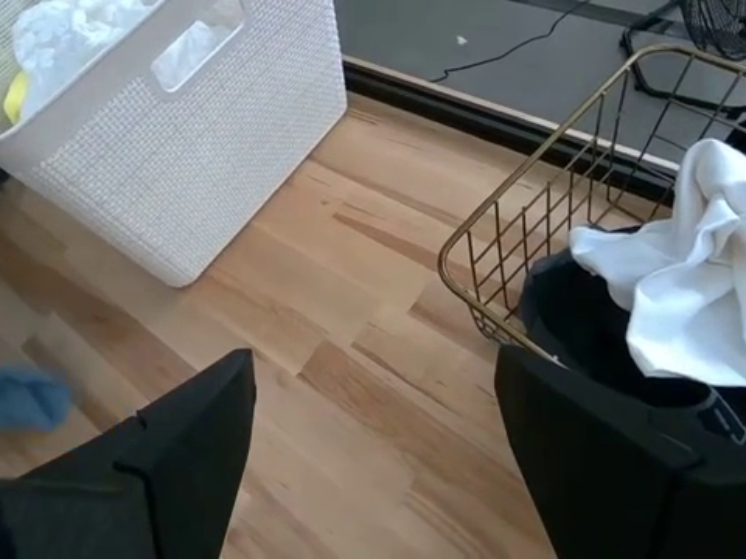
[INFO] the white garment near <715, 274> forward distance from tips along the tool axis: 144mm
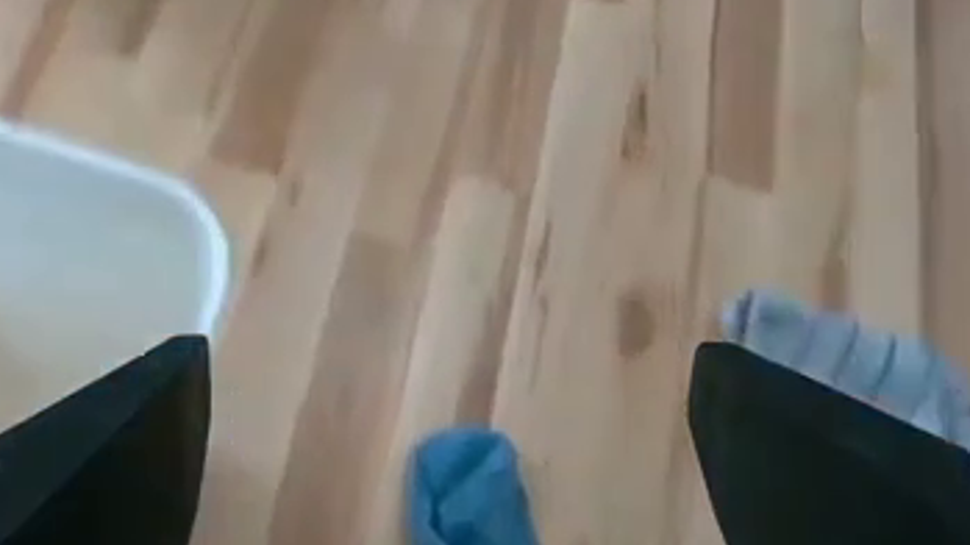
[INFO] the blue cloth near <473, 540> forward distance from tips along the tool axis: 231mm
